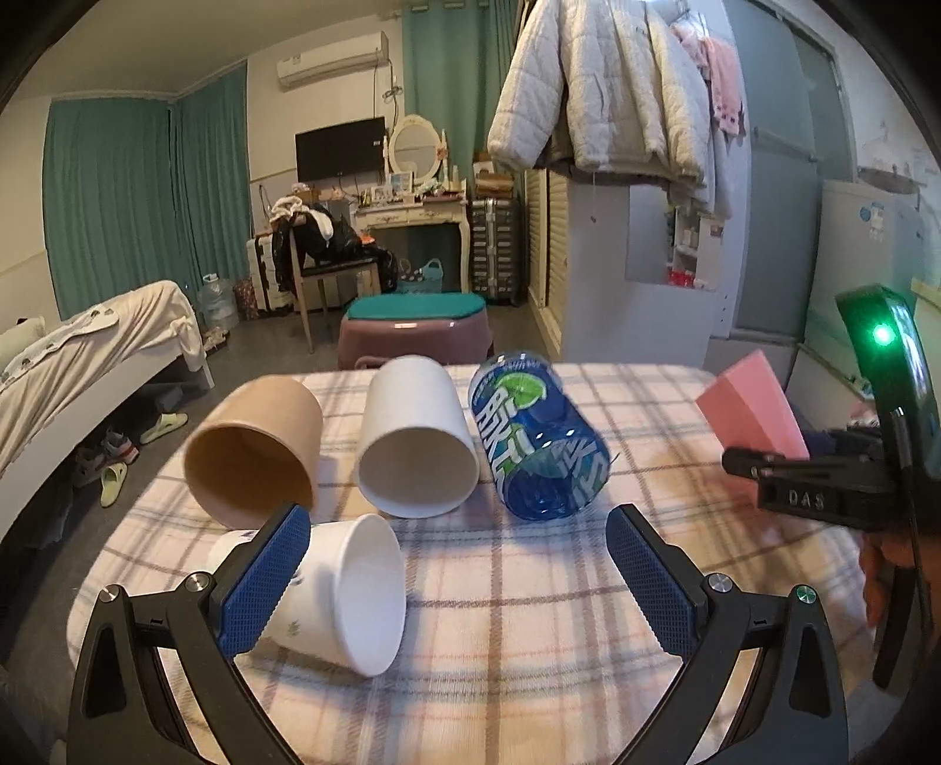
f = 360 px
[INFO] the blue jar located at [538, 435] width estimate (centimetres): 6.3
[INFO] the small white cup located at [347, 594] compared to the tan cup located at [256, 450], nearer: small white cup
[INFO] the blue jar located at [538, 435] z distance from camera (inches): 7.3
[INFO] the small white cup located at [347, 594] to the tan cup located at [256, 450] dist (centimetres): 18.6
